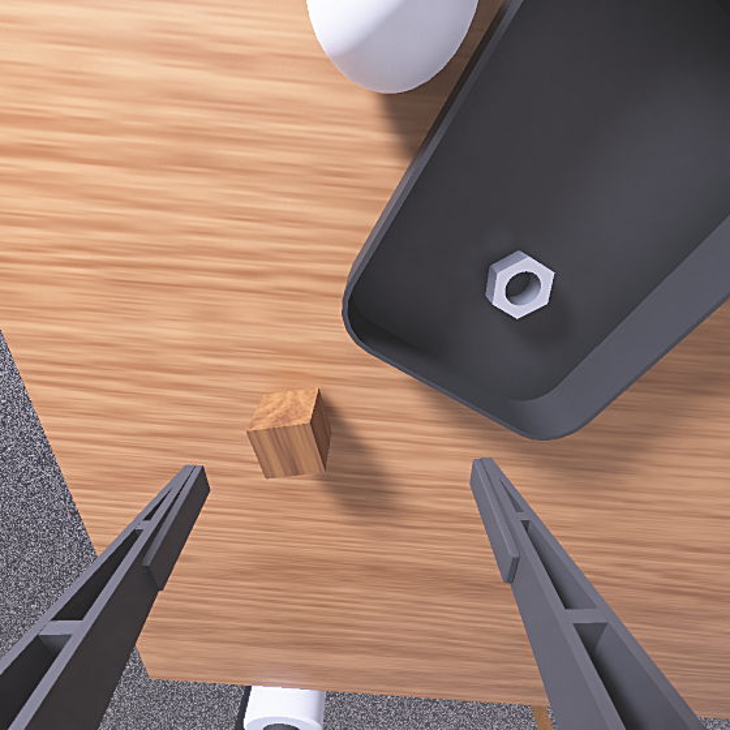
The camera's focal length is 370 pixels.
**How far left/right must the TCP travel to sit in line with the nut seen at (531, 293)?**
8.9 cm right

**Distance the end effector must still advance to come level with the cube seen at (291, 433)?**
6.8 cm

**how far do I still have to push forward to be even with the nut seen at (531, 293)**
8.6 cm

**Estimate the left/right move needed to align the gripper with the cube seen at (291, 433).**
3.0 cm left

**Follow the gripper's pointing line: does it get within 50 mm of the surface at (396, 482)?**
No

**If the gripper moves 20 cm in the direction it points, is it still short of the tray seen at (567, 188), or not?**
No

